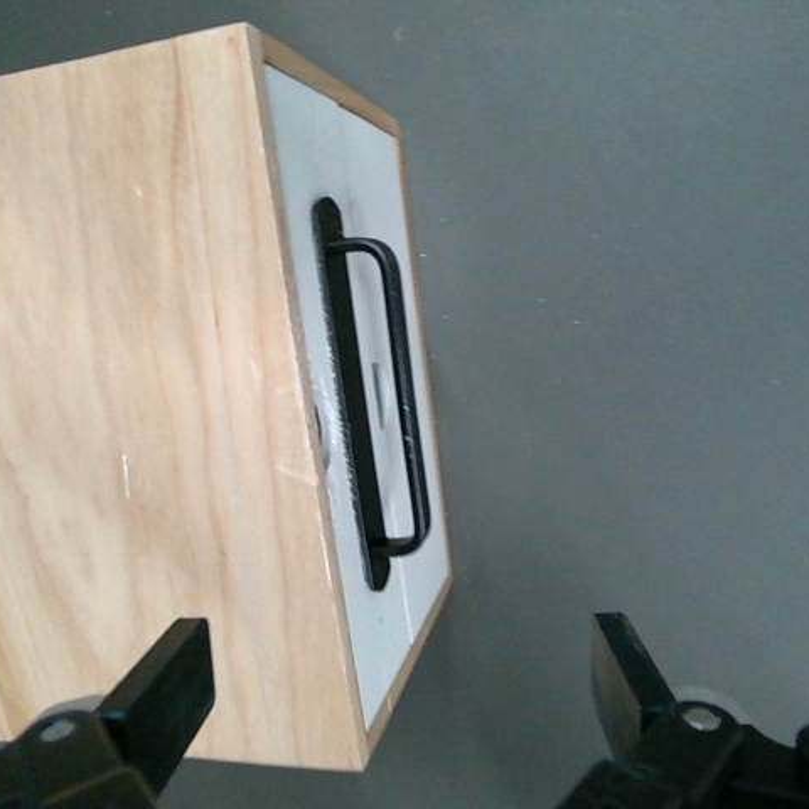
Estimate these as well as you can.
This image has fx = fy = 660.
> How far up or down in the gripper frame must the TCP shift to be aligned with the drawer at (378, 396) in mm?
up: 53
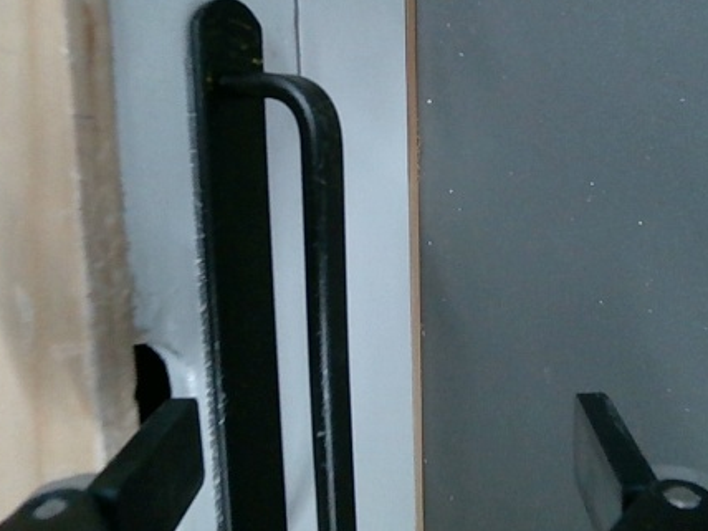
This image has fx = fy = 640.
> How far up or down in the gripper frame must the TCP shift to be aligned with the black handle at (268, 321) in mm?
up: 20
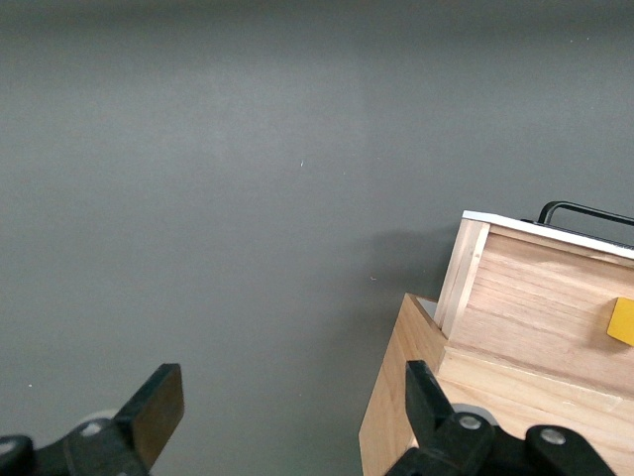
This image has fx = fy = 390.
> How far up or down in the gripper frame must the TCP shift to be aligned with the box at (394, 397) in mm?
down: 170
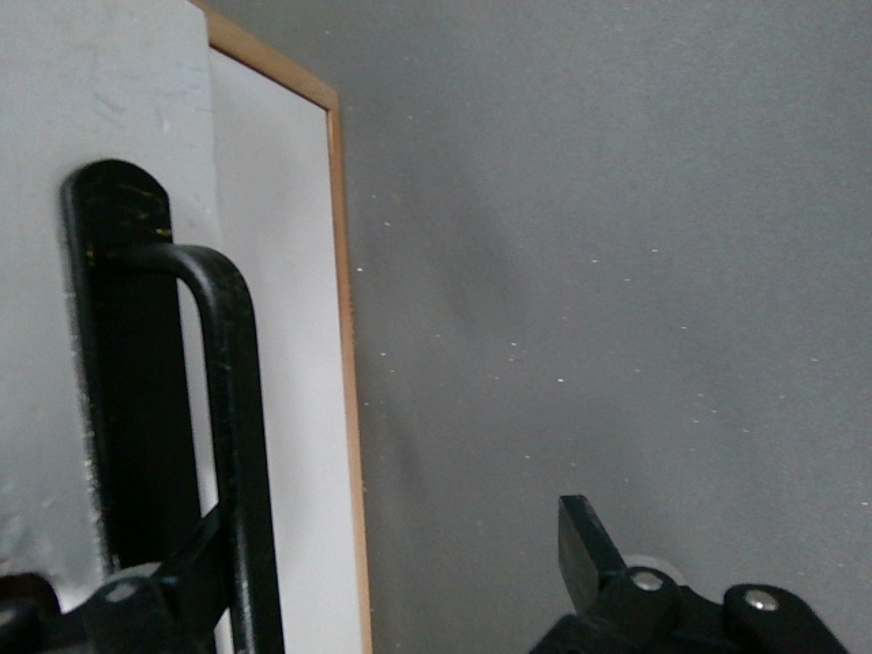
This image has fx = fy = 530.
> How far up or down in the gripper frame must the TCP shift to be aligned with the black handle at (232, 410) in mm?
up: 48
